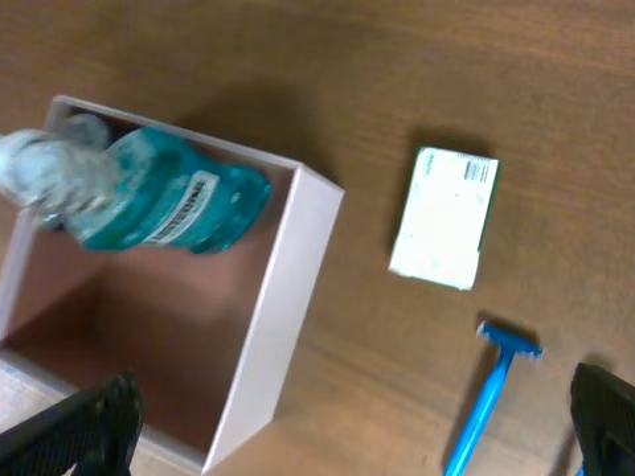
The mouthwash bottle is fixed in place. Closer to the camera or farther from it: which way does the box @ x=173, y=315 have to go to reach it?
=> Closer
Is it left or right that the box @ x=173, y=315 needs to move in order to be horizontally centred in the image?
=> Right
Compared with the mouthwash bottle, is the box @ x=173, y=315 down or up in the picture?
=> Down
